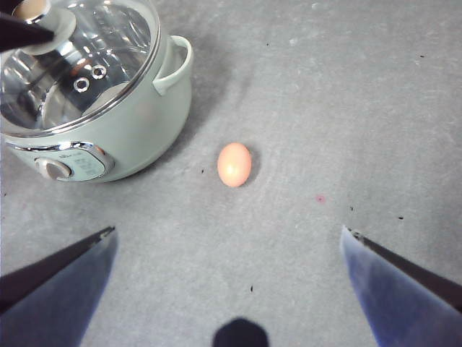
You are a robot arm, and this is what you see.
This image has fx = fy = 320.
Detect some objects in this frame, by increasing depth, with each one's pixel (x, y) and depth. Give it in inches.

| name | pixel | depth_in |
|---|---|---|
| brown egg | [234, 165] | 15.4 |
| glass pot lid | [99, 50] | 17.6 |
| light green electric pot | [101, 100] | 18.7 |

